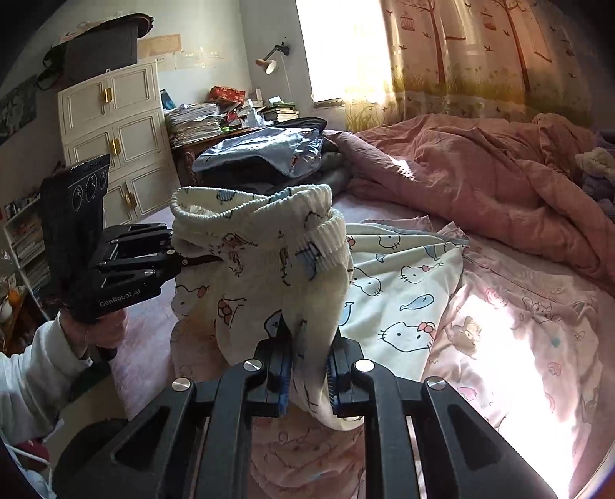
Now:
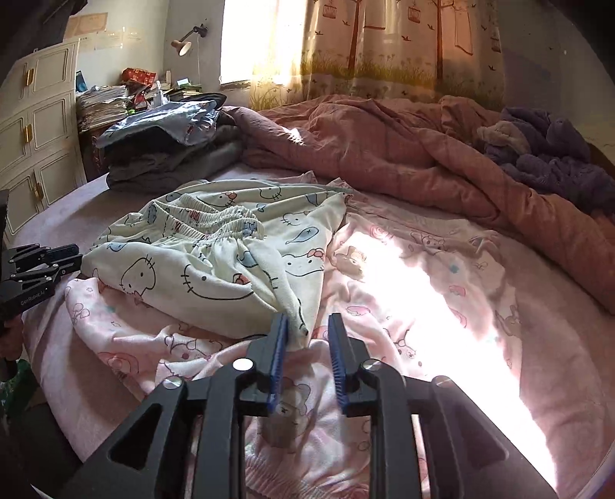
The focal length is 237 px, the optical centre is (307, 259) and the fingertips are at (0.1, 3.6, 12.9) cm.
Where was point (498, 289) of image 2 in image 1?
[589, 368]
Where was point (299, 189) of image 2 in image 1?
[418, 239]
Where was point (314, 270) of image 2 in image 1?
[421, 347]
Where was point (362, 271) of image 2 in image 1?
[475, 345]
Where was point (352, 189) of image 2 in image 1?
[467, 238]
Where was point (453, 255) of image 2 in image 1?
[557, 325]
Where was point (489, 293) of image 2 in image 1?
[580, 375]
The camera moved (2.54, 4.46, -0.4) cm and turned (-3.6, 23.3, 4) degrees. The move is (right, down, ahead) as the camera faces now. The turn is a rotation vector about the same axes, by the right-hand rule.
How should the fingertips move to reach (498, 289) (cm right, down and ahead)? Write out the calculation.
Match in image 1: (589, 368)
Lens distortion: too large to triangulate
Depth by eye: about 17.4 cm
Right of the camera: about 18.7 cm
Down from the camera: about 3.0 cm
From the fingertips = (right, down, depth) - fingertips = (18.7, 3.0, 17.4) - (0.1, 3.6, 12.9) = (18.6, -0.6, 4.5) cm
Between the fingers? no
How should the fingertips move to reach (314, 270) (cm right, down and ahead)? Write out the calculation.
Match in image 1: (421, 347)
Lens distortion: too large to triangulate
Depth by eye: about 17.9 cm
Right of the camera = (x - centre x) * depth / focal length = (314 - 307) * 17.9 / 237 = 0.5 cm
Down from the camera = (y - centre y) * depth / focal length = (270 - 259) * 17.9 / 237 = 0.8 cm
From the fingertips = (right, down, depth) - fingertips = (0.5, 0.8, 17.9) - (0.1, 3.6, 12.9) = (0.4, -2.8, 5.0) cm
Between the fingers? no
